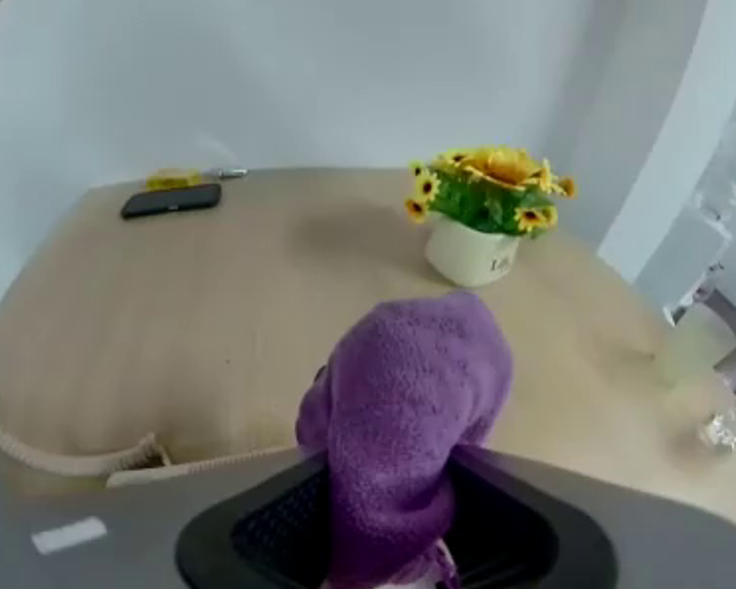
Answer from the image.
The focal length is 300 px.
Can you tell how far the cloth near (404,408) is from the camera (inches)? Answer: Around 3.6 in.
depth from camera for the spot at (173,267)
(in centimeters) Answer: Around 35.7 cm.
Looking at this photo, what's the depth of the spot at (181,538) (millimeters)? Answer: Around 44 mm.
